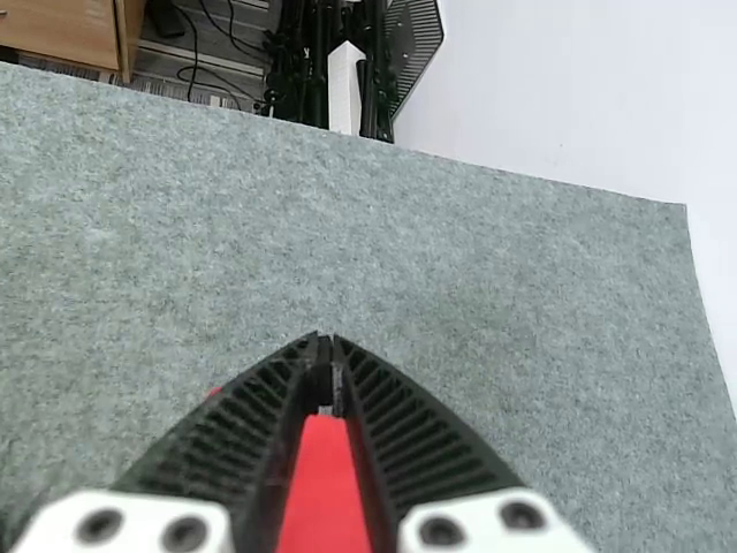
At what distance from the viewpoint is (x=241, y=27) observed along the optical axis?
133.1 centimetres

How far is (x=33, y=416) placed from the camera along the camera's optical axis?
263 mm

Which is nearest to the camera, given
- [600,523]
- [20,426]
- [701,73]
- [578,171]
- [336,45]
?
[20,426]

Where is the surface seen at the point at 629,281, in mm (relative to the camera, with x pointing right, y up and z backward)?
(207, -9, -408)

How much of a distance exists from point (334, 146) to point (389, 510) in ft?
1.067

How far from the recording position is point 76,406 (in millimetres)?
270

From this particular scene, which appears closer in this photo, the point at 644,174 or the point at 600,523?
the point at 600,523

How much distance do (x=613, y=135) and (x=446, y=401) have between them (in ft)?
1.192

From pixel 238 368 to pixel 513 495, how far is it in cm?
24.0

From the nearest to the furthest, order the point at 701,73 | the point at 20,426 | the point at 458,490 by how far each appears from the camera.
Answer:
the point at 458,490 → the point at 20,426 → the point at 701,73

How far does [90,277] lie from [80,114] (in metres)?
0.112

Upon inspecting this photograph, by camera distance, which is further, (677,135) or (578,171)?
(578,171)

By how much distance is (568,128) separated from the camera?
603 mm

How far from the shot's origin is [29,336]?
10.92 inches

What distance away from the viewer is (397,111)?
3.626 feet

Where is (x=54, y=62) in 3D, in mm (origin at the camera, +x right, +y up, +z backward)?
(-620, 419, -1058)

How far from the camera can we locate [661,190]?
1.548 ft

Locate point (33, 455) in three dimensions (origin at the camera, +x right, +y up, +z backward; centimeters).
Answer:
(-16.1, -9.1, -25.7)

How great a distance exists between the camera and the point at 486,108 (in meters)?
0.783

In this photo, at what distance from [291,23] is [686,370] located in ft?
3.943

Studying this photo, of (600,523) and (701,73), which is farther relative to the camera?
(701,73)

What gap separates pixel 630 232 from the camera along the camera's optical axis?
1.403 feet

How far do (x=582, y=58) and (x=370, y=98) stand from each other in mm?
553
